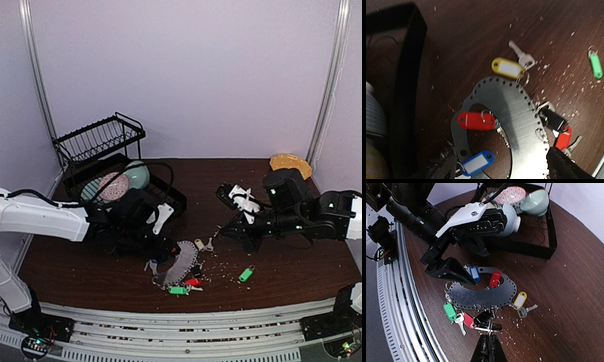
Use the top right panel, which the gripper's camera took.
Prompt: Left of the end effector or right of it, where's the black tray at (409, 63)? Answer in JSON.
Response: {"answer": "left"}

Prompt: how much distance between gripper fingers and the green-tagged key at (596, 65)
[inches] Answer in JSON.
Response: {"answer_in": 9}

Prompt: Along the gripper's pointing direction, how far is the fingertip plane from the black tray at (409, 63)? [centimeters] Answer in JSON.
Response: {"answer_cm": 7}

